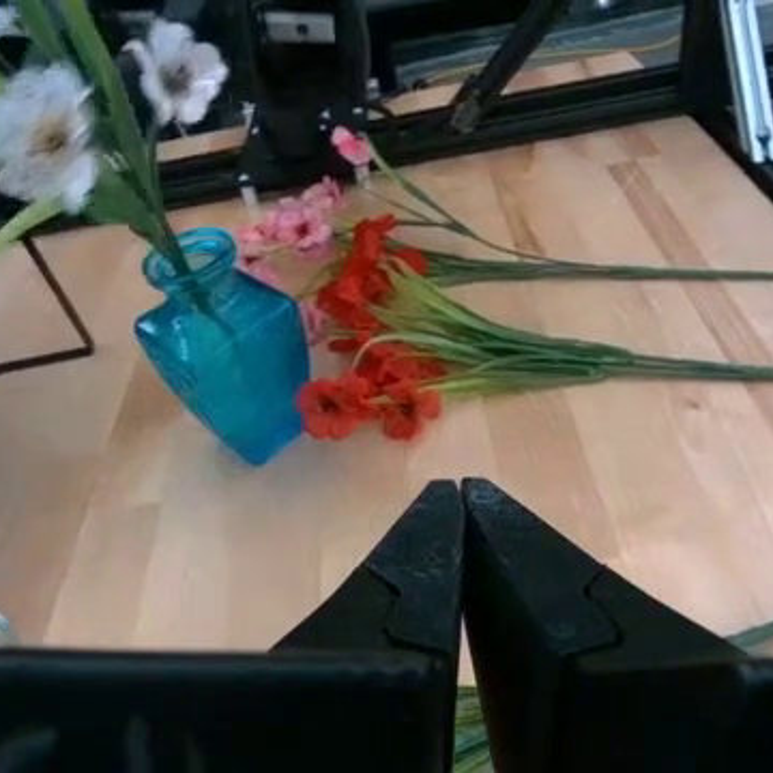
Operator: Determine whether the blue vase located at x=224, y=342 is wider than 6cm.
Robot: yes
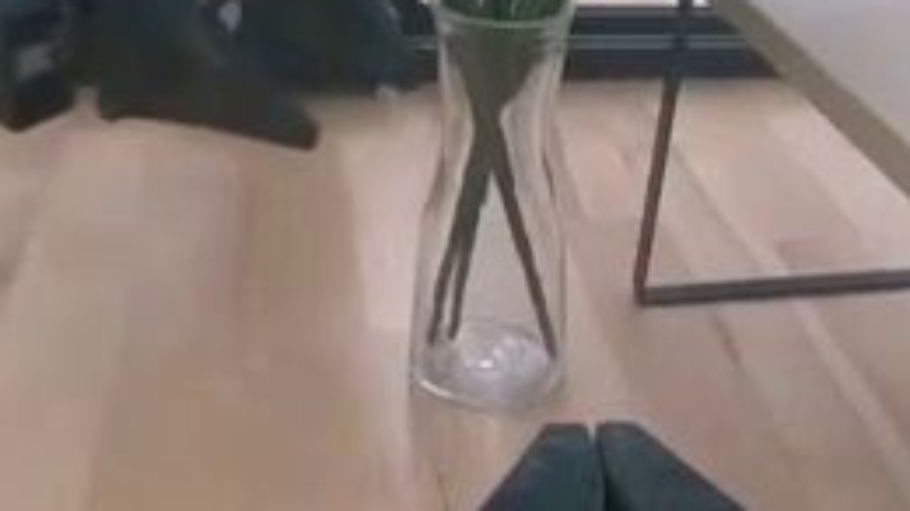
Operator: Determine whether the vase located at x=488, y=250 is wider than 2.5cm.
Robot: yes
